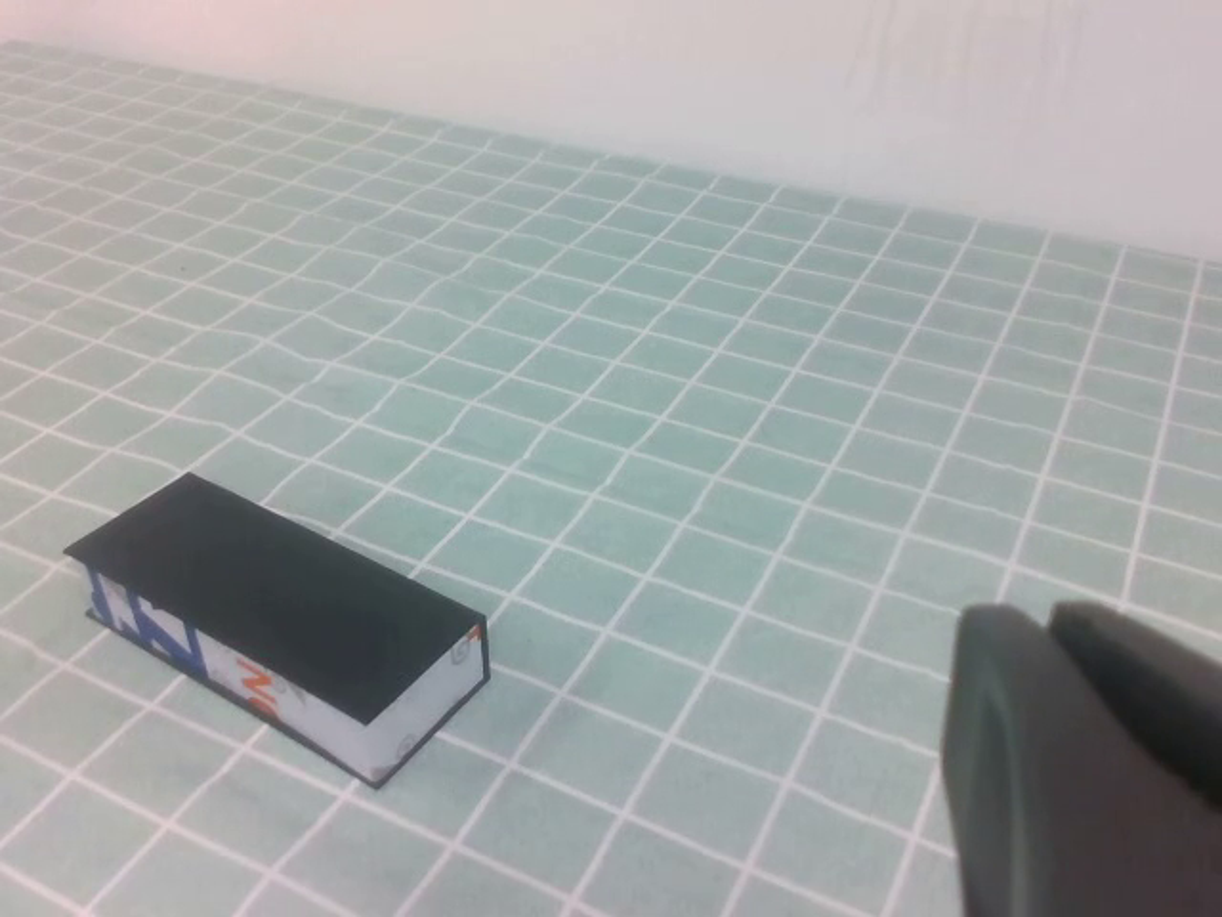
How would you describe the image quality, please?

Bright, slightly hazy and soft

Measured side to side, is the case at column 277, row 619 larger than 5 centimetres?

yes

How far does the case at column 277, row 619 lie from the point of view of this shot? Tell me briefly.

Roughly 45.4 centimetres from the viewpoint.

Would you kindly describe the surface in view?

It is a pale green surface marked with a grid of white lines, with a whitish wall behind it.

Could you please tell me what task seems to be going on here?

Possibly approaching an object to grasp it

